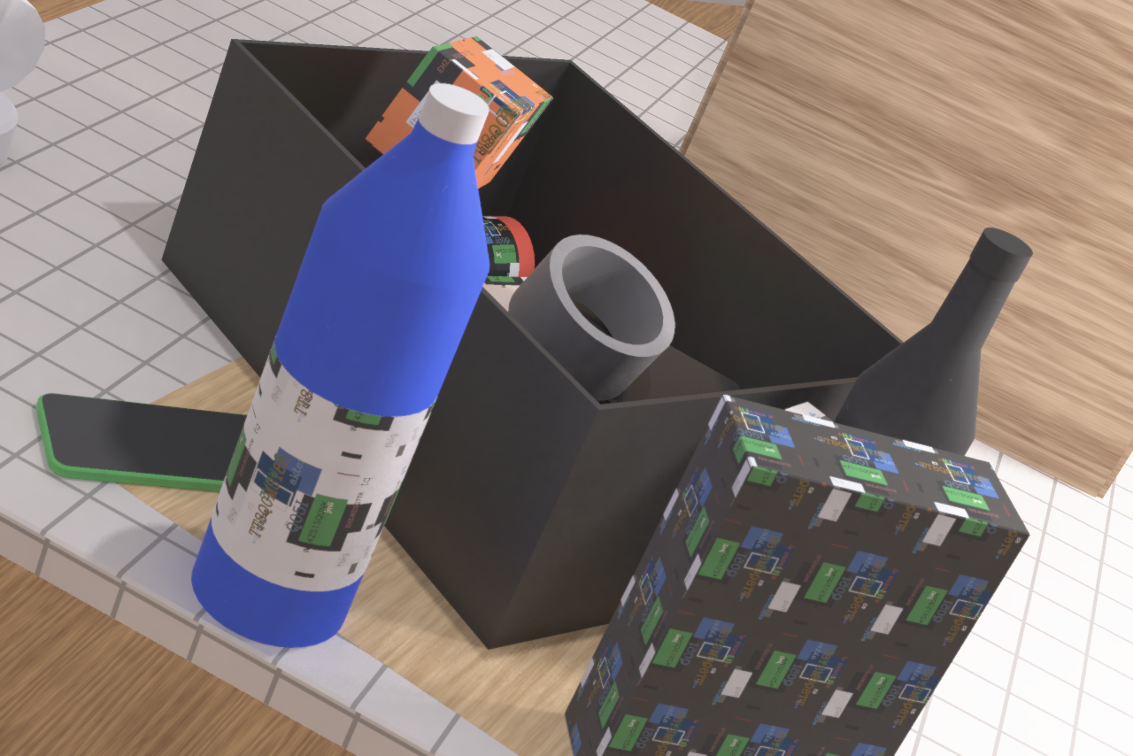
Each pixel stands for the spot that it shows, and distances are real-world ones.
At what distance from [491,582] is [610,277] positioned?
0.244m

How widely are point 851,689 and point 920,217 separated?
1.941 ft

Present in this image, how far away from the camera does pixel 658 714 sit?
998 mm

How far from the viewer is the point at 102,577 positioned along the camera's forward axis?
103.5cm

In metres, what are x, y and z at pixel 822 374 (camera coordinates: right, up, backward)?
(0.170, 0.003, -1.285)

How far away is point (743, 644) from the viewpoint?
98.0 cm

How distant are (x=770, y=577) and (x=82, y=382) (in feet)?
1.491

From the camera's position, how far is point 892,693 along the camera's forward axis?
1015 millimetres

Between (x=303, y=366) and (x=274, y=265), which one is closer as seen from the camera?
(x=303, y=366)

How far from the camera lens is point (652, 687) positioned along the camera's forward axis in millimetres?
987

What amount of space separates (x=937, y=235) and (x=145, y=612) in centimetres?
74.1

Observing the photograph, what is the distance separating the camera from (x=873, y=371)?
1.117m

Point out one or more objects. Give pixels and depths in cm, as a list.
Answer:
- bottle [349, 384]: 94.8 cm

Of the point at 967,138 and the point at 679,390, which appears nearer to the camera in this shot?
the point at 679,390

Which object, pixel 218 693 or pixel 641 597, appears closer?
pixel 641 597

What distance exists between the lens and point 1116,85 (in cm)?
143.0

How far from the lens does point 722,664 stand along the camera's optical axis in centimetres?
98.5

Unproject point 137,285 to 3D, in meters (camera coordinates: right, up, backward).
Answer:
(-0.284, 0.061, -1.283)
